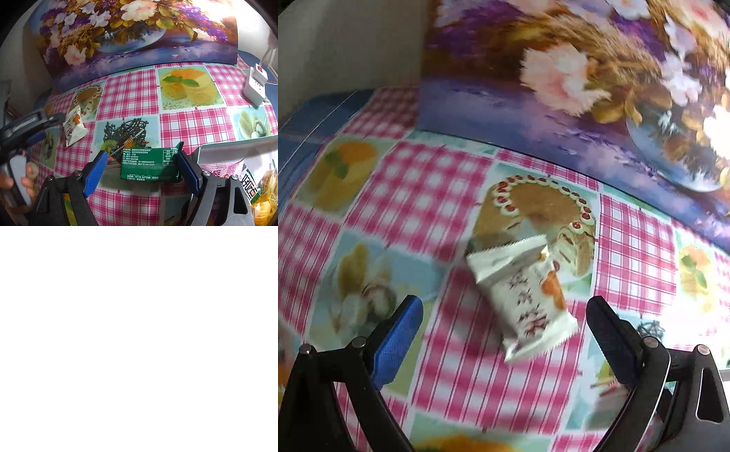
what is distance of the flower painting seen at (131, 31) to the camera
Measure in metres. Format: JSON
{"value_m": 0.170}
What's the depth to the white box seen at (225, 144) in metres? Format: JSON
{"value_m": 0.098}
Where along the depth axis is the green snack packet seen at (150, 164), counting from the camera in metres? Format: JSON
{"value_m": 0.094}
